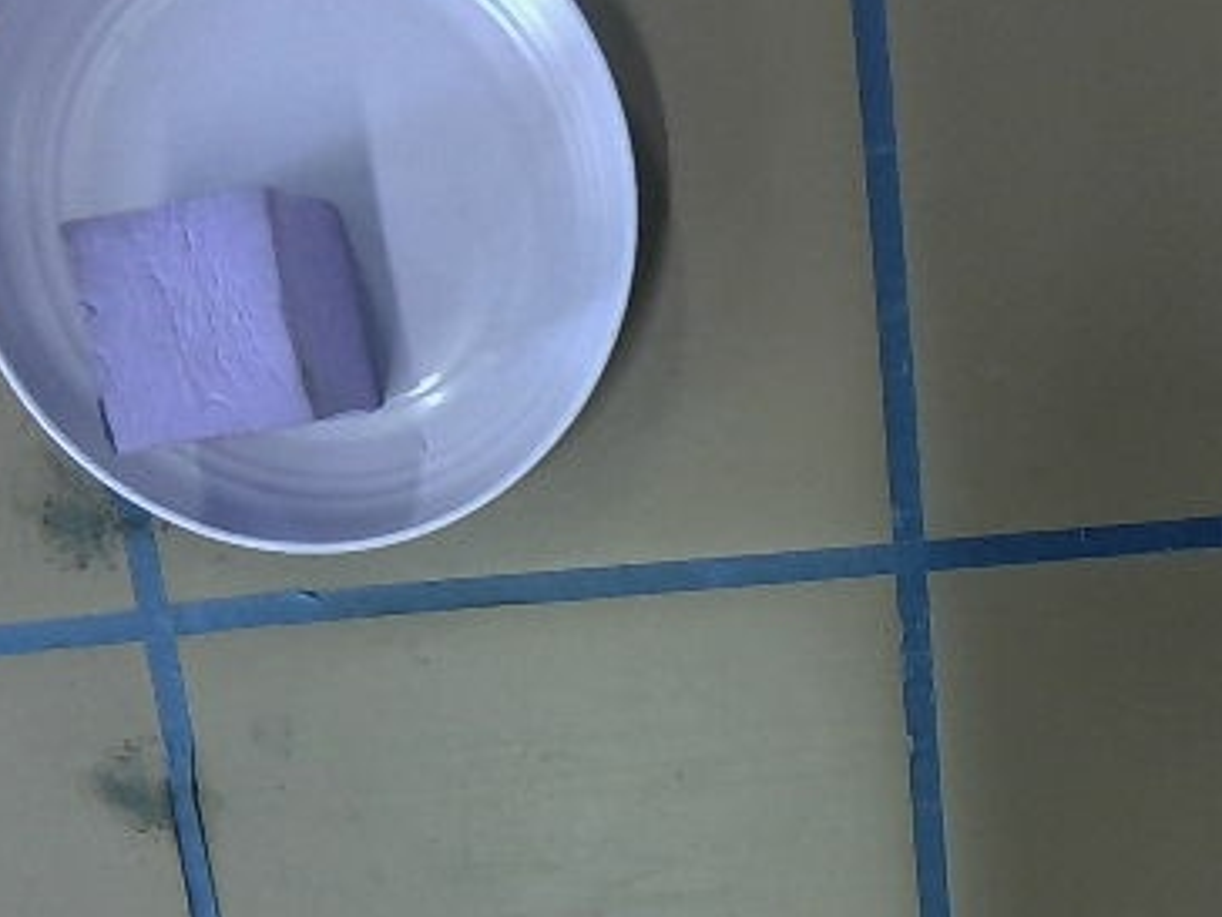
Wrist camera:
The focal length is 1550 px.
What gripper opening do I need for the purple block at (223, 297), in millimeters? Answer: 75 mm
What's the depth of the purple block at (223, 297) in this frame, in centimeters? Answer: 41.0 cm
